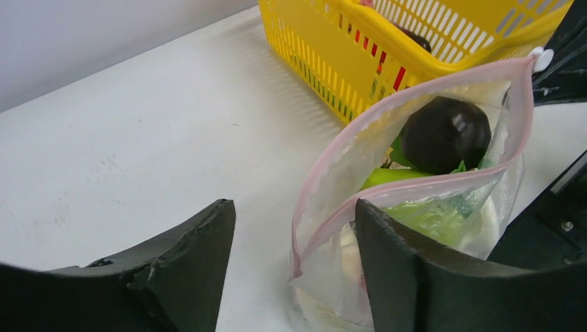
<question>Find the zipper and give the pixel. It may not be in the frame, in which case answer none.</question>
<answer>528,104</answer>
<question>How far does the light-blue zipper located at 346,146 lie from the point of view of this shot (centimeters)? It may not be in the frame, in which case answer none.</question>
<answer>none</answer>
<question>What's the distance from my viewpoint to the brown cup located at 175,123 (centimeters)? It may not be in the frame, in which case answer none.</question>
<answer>none</answer>
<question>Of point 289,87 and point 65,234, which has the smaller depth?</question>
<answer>Point 65,234</answer>
